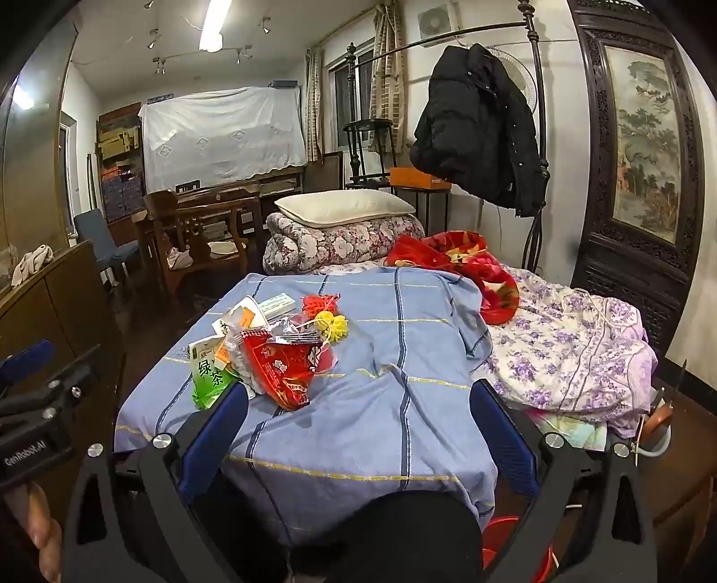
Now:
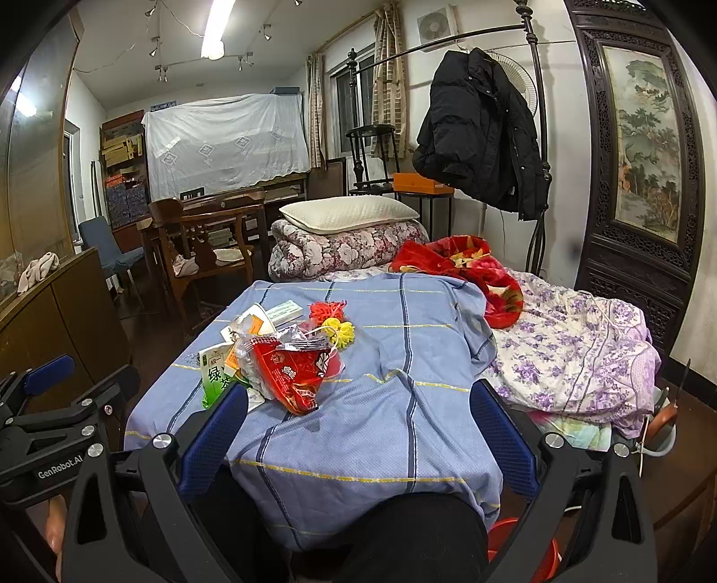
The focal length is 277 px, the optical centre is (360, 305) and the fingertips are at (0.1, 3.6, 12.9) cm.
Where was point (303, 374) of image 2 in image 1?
[294, 368]
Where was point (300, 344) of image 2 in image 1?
[292, 337]
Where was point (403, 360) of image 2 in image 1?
[397, 355]
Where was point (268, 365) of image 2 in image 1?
[258, 359]
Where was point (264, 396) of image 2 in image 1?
[255, 390]
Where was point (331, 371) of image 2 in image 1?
[323, 366]
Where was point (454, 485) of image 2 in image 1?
[448, 484]
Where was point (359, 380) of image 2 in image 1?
[351, 374]
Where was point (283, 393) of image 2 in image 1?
[274, 388]
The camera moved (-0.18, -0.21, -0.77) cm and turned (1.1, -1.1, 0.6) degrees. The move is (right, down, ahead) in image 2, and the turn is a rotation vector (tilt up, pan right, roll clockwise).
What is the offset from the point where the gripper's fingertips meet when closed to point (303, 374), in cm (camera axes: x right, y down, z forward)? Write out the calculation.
Same point in image 1: (294, 368)
Lens distortion: small
Corrected for the turn = (294, 368) rotated by (-1.1, 1.1, -0.6) degrees = (300, 374)
Shift in x = 300 - 303 = -3 px, too small to triangulate
Depth ~ 31.1 cm
Right of the camera ~ -6.7 cm
Down from the camera ~ 8.0 cm
Offset = (right, down, depth) - fingertips = (-6.7, 8.0, 31.1) - (0.1, 3.6, 12.9) = (-6.8, 4.4, 18.2) cm
Would closing now pinch that exact spot? no
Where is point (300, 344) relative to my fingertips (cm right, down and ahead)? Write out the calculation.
Same point in image 1: (292, 337)
Lens distortion: small
Corrected for the turn = (292, 337) rotated by (-1.1, 1.1, -0.6) degrees = (298, 343)
Shift in x = 298 - 300 = -2 px, too small to triangulate
Depth ~ 29.6 cm
Right of the camera = (x - centre x) * depth / focal length = (300 - 360) * 29.6 / 277 = -6.4 cm
Down from the camera = (y - centre y) * depth / focal length = (344 - 305) * 29.6 / 277 = 4.2 cm
Offset = (right, down, depth) - fingertips = (-6.4, 4.2, 29.6) - (0.1, 3.6, 12.9) = (-6.5, 0.6, 16.7) cm
Would closing now pinch that exact spot? no
